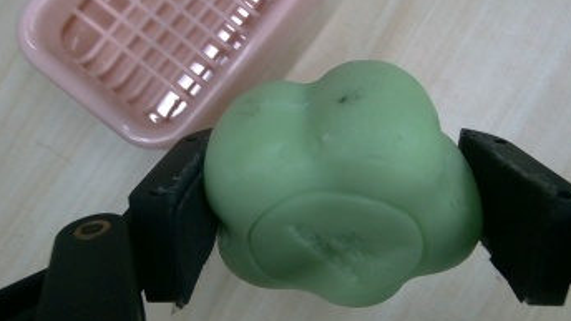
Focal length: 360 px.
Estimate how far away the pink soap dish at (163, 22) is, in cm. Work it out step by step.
Physical size ~ 11.8 cm
Opposite edges: (19, 39), (299, 39)
Size in pixels = 299 - 19 = 280 px
Depth = focal length * physical size / size in pixels = 360 * 11.8 / 280 = 15.2 cm
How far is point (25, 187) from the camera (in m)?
0.172
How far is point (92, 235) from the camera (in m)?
0.064
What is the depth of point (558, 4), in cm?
18.8
